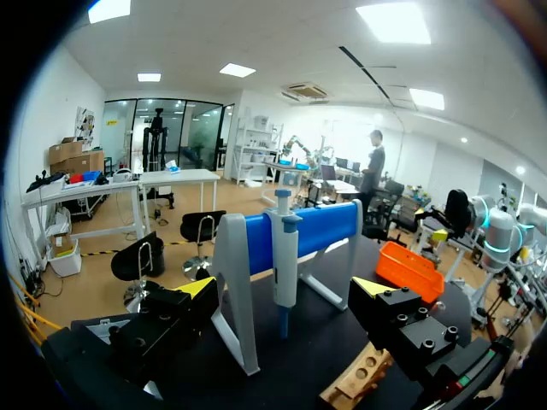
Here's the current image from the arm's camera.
[request] Check which of the spot at pixel (187,119) and the pipette at (285,248) is farther from the camera. Return JSON.
[reply] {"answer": "spot at pixel (187,119)"}
[request] Need the closer of the spot at pixel (303,295) and the spot at pixel (368,253) to the camera. Return JSON.
[reply] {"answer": "spot at pixel (303,295)"}
[request] Work out how far the pipette at (285,248) is from the spot at pixel (368,253). (in metres) Return JSON.
[reply] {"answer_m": 0.65}
[request] What distance separates the spot at pixel (352,159) from the camera, in metres? Return JSON.
[reply] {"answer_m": 5.47}
[request] Where along the depth axis is the spot at pixel (397,96), counting from the camera, in metres? Return JSON.
[reply] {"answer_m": 2.35}
[request] Please tell me whether the spot at pixel (402,176) or the spot at pixel (200,179) is farther from the camera. Return JSON.
[reply] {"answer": "spot at pixel (402,176)"}
